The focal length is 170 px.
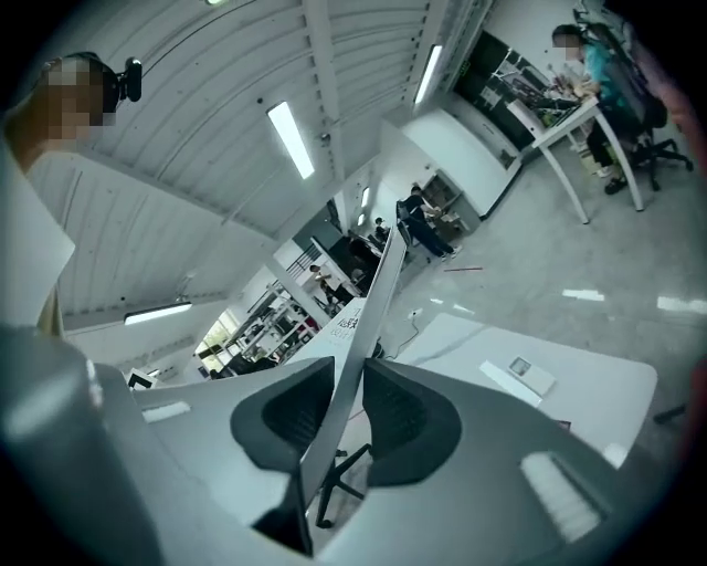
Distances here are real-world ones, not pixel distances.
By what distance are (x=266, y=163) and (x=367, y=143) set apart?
232.4cm

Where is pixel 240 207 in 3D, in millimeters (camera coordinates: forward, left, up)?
(1893, 1441, 927)

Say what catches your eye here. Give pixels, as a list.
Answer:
- book (373, 304)

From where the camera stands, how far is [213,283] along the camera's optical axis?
2.947m

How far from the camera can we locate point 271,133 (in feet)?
5.059

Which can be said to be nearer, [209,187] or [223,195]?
[209,187]

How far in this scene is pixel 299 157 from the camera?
5.756 feet

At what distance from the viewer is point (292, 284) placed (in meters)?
3.601

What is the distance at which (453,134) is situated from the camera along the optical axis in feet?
8.065

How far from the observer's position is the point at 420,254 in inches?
134.34

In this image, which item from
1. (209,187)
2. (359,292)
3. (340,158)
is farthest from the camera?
(359,292)

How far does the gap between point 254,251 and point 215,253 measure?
102.1cm

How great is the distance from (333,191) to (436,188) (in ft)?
7.258

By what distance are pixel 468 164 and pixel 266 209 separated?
12.792 feet

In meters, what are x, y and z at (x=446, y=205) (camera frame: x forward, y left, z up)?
(2.656, -1.764, 1.314)

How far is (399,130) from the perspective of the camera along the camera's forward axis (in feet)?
8.300

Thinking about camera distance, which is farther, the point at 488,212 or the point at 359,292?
the point at 359,292

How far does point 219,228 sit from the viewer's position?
6.676ft
